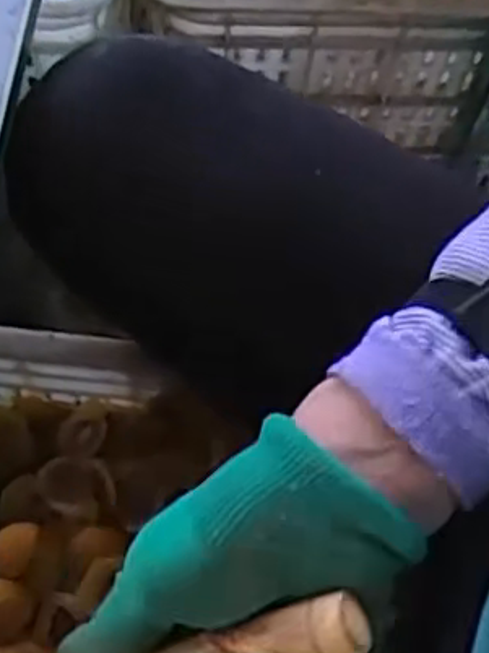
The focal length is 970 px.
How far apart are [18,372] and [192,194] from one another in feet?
0.54

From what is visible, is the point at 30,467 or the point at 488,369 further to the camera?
the point at 30,467

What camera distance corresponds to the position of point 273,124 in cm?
42.6

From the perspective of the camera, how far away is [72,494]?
517 mm

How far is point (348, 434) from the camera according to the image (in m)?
0.32

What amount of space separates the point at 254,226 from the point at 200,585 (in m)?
0.19

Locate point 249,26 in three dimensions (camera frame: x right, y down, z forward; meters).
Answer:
(0.003, -0.194, 0.624)

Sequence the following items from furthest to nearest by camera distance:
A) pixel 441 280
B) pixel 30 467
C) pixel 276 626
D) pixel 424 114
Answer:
pixel 424 114
pixel 30 467
pixel 441 280
pixel 276 626

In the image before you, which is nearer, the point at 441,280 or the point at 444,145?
the point at 441,280

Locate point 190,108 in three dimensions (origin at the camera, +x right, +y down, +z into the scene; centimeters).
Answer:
(-2.3, -9.5, 41.8)

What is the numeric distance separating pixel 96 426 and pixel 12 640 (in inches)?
4.84

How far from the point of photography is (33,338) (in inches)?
20.62

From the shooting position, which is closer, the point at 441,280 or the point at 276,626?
the point at 276,626

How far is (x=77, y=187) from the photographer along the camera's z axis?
437 mm

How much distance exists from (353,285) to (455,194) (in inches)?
2.51

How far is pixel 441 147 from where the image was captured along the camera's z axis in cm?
77.6

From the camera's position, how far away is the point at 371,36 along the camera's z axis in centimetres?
64.3

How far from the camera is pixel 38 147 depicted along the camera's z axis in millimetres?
423

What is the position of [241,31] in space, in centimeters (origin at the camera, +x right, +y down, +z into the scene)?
(-0.2, -19.4, 63.4)

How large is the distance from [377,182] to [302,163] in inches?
1.45

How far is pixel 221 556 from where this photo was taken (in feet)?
1.01

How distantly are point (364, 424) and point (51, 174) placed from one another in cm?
19.7

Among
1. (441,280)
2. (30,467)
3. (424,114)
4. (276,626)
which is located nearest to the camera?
(276,626)
